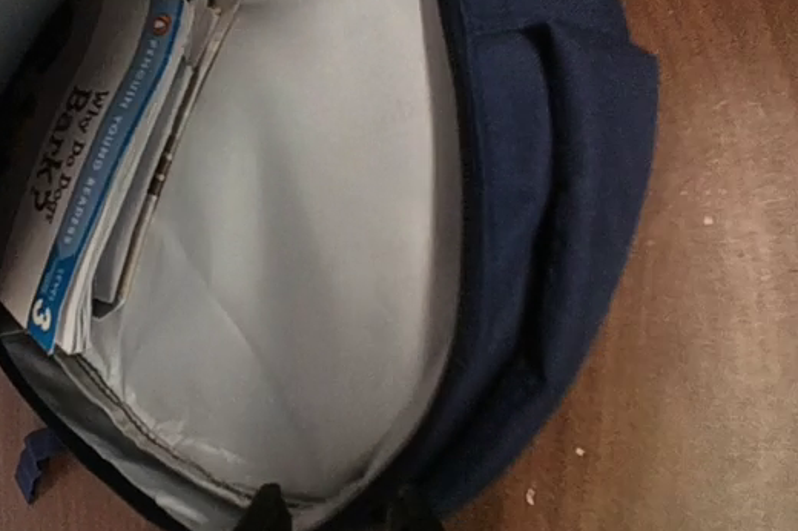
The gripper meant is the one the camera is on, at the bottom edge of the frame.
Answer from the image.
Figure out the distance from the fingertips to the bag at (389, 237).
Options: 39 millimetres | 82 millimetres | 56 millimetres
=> 82 millimetres
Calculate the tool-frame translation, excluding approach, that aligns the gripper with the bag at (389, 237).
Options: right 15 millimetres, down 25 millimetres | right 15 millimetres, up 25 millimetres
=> right 15 millimetres, up 25 millimetres
